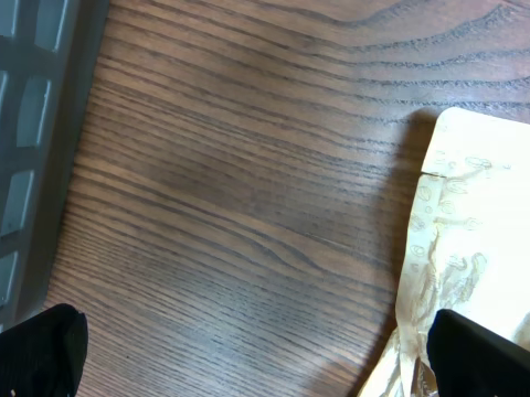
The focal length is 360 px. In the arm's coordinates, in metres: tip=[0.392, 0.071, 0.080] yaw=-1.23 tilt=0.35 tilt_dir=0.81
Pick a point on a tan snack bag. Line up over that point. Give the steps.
Tan snack bag: at (505, 260)
Spot straight below the gripper: (278, 243)
Error right in the picture ≈ 0.082 m
Error up in the picture ≈ 0.009 m (as if seen from straight overhead; perspective puts the point's pixel below the landing spot)
Picture right, in the arm's axes = (cos(yaw), sin(yaw)) = (cos(-1.23), sin(-1.23)) = (0.334, -0.942)
Picture up, in the arm's axes = (-sin(yaw), cos(yaw)) = (0.942, 0.334)
Move = error right × picture right + error up × picture up = 0.082 × (0.334, -0.942) + 0.009 × (0.942, 0.334) = (0.036, -0.074) m
New position = tip + move = (0.392, 0.071) + (0.036, -0.074) = (0.428, -0.003) m
Length of the move = √(0.036² + (-0.074)²) = 0.082 m
Lined up before moving (within 0.02 m)? 0.082 ≥ 0.02, so no
